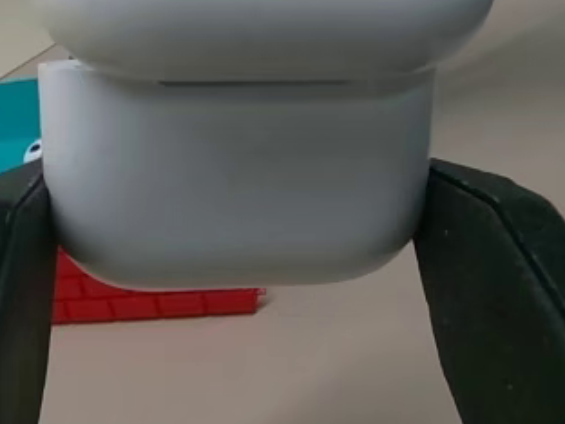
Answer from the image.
Could you estimate how far the spot at x=26, y=423 is from the camera?
1: 1 in 2: 3 in
2
Tell me how far it is between the spot at x=26, y=423 and the spot at x=305, y=51.
1: 3 in 2: 6 in 3: 9 in 4: 2 in
4
Given the spot at x=305, y=51 and the spot at x=2, y=136, return the one closer to the camera.
1: the spot at x=305, y=51 2: the spot at x=2, y=136
1
Estimate the distance from the camera to the spot at x=549, y=223.
1: 5 in 2: 3 in
2
Is the spot at x=451, y=352 nearer than 8.8 in to the camera or not?
1: No 2: Yes
2
